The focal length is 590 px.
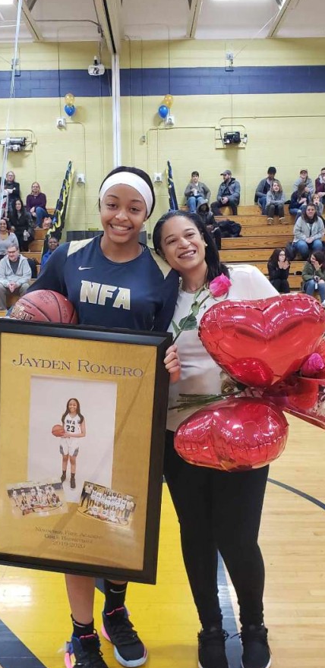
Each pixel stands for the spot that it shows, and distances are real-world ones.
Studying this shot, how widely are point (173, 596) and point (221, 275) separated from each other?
127cm

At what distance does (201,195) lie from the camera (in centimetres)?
1089

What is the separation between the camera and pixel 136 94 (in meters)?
11.5

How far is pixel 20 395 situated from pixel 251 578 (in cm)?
85

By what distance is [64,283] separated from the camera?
1652mm

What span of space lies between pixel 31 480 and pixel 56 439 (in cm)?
14

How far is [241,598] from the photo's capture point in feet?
5.72

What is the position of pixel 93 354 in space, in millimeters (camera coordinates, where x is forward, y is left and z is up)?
(1457, 172, -51)

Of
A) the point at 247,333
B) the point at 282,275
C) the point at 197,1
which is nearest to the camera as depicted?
the point at 247,333

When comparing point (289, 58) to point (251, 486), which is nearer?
point (251, 486)

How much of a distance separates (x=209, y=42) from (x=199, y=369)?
11451 mm

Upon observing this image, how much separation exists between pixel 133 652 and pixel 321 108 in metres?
11.6

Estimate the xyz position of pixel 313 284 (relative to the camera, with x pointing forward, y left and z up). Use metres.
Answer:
(8.53, -2.16, 0.70)

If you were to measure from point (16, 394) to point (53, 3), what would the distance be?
11.3m

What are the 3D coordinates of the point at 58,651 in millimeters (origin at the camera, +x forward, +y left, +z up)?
(1836, 335, -1020)

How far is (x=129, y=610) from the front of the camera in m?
2.07

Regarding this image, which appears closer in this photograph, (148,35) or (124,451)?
(124,451)

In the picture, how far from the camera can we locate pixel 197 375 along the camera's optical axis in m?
1.58

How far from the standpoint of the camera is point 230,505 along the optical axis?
5.28 feet

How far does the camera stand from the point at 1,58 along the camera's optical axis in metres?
11.4

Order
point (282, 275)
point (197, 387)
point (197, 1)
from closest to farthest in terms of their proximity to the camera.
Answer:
point (197, 387)
point (282, 275)
point (197, 1)

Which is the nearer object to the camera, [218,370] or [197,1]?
[218,370]

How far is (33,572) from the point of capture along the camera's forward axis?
2324 millimetres
